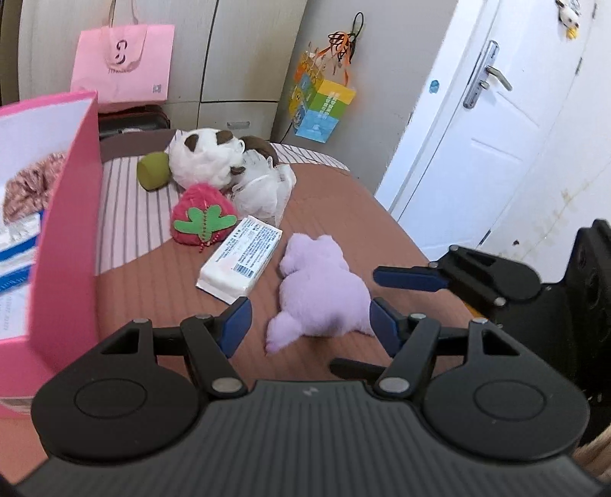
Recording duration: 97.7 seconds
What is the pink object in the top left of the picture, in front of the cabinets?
A bag with handles

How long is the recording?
97.7 seconds

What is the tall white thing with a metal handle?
A door

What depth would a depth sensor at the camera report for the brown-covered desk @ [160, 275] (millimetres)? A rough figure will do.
217 millimeters

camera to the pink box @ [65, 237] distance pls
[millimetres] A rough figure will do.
122 millimeters

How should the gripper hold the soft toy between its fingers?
Gently, around its body

